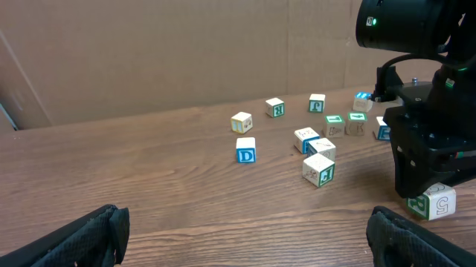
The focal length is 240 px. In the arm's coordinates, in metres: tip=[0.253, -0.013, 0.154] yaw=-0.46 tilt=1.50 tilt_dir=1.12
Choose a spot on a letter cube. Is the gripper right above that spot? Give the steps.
Letter cube: pixel (433, 205)
Where the gripper would land: below the image
Error right in the image: about 0.190 m
Error up in the image: about 0.111 m
Image right, in the arm's axes = (cos(yaw), sin(yaw)) = (cos(-0.46), sin(-0.46)) = (0.896, -0.444)
Image up, in the arm's axes = (-sin(yaw), cos(yaw)) = (0.444, 0.896)
Move = error right * image right + error up * image up = 0.190 * (0.896, -0.444) + 0.111 * (0.444, 0.896) = (0.220, 0.015) m
New position = tip + move = (0.253, -0.013) + (0.220, 0.015) = (0.473, 0.002) m
Length of the move = sqrt(0.220^2 + 0.015^2) = 0.221 m
Lined up (within 0.02 m)? 0.221 >= 0.02, so no
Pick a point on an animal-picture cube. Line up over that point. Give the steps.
Animal-picture cube: pixel (242, 119)
Where the gripper would land: below the image
Error right in the image: about -0.007 m
Error up in the image: about 0.348 m
Image right, in the arm's axes = (cos(yaw), sin(yaw)) = (cos(-0.46), sin(-0.46)) = (0.896, -0.444)
Image up, in the arm's axes = (-sin(yaw), cos(yaw)) = (0.444, 0.896)
Move = error right * image right + error up * image up = -0.007 * (0.896, -0.444) + 0.348 * (0.444, 0.896) = (0.148, 0.315) m
New position = tip + move = (0.253, -0.013) + (0.148, 0.315) = (0.401, 0.302) m
Length of the move = sqrt(0.148^2 + 0.315^2) = 0.348 m
Lined up already (within 0.02 m)? 0.348 >= 0.02, so no
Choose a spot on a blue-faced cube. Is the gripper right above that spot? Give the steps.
Blue-faced cube: pixel (306, 134)
Where the gripper would land: below the image
Error right in the image: about 0.099 m
Error up in the image: about 0.276 m
Image right, in the arm's axes = (cos(yaw), sin(yaw)) = (cos(-0.46), sin(-0.46)) = (0.896, -0.444)
Image up, in the arm's axes = (-sin(yaw), cos(yaw)) = (0.444, 0.896)
Move = error right * image right + error up * image up = 0.099 * (0.896, -0.444) + 0.276 * (0.444, 0.896) = (0.211, 0.203) m
New position = tip + move = (0.253, -0.013) + (0.211, 0.203) = (0.464, 0.190) m
Length of the move = sqrt(0.211^2 + 0.203^2) = 0.293 m
Lined up (within 0.02 m)? 0.293 >= 0.02, so no
